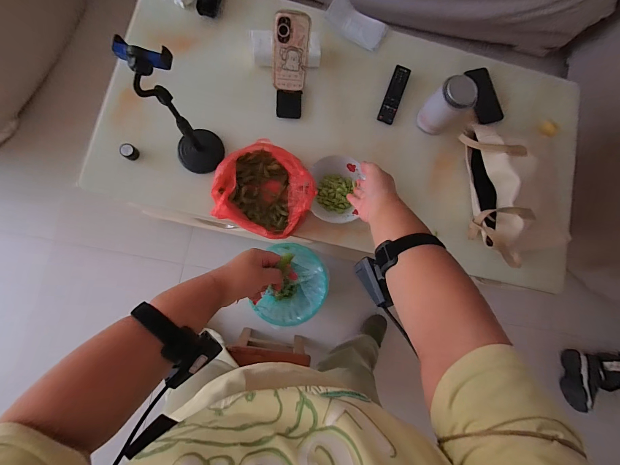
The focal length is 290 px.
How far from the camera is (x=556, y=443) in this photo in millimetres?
189

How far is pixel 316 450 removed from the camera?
206 mm

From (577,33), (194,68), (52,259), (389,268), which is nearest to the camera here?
(389,268)

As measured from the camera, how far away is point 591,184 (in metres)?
1.19

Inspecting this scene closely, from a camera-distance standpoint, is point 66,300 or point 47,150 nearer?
point 47,150

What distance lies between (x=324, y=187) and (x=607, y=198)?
1.17 meters

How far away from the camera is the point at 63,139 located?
4.359 feet

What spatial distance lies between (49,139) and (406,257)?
163.1cm

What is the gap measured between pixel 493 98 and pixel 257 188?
716mm

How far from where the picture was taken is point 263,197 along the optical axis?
0.74 m

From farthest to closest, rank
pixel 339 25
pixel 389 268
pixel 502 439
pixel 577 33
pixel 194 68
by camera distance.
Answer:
1. pixel 577 33
2. pixel 339 25
3. pixel 194 68
4. pixel 389 268
5. pixel 502 439

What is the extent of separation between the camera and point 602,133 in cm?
116.5

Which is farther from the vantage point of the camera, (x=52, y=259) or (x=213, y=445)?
(x=52, y=259)

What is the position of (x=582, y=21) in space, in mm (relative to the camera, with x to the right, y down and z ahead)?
(1096, -849, 1164)

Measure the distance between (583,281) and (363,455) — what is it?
170.4 cm

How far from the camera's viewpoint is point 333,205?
74.2 cm

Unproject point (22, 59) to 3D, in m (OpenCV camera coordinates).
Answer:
(-1.191, -0.717, 1.203)

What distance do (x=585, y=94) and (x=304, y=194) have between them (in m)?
1.51

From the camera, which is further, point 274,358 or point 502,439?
point 274,358

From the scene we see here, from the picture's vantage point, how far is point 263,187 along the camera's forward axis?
0.74 meters

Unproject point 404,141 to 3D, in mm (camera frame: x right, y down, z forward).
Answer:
(260, -249, 795)

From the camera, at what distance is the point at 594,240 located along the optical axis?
121.9 centimetres

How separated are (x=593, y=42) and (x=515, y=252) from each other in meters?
1.20
